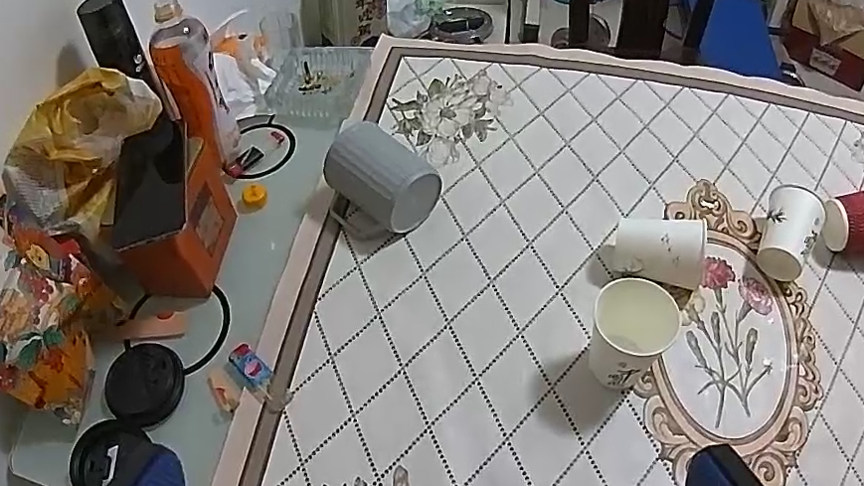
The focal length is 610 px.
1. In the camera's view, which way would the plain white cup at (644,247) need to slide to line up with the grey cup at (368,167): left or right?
left
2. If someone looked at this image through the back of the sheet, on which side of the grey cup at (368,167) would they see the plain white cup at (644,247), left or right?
left
